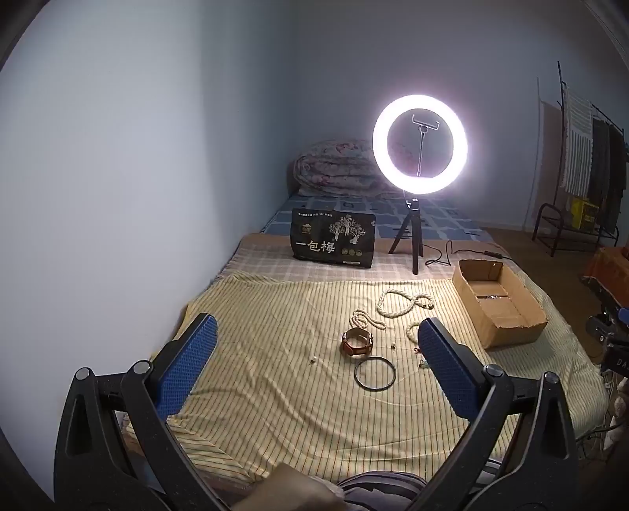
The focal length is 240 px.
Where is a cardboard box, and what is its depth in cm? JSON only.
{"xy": [507, 316], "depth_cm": 42.1}
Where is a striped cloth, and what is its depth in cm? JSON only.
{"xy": [260, 407], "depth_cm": 30.7}
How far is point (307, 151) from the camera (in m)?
1.303
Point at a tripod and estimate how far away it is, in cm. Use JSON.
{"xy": [413, 217], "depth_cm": 63.0}
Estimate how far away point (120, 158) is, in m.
0.283
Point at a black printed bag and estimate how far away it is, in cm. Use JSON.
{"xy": [322, 235], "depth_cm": 67.5}
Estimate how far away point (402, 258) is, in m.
0.716
